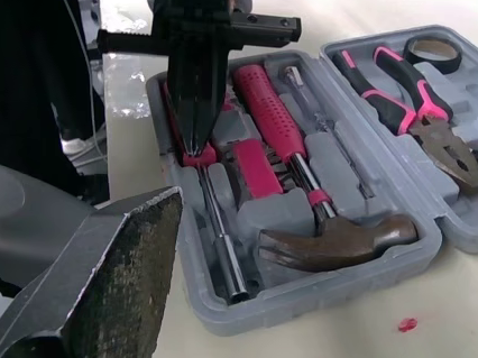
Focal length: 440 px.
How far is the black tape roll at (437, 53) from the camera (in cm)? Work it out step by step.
Real size ≈ 4.3 cm
Edges: (406, 44), (460, 61)
Apparent size = sqrt((460 - 406)^2 + (61 - 44)^2) = 57 px
Distance from the camera = focal length * real size / apparent size = 440 * 4.3 / 57 = 33.2 cm
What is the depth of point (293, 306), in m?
0.19
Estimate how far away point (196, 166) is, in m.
0.25
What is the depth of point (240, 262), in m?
0.21
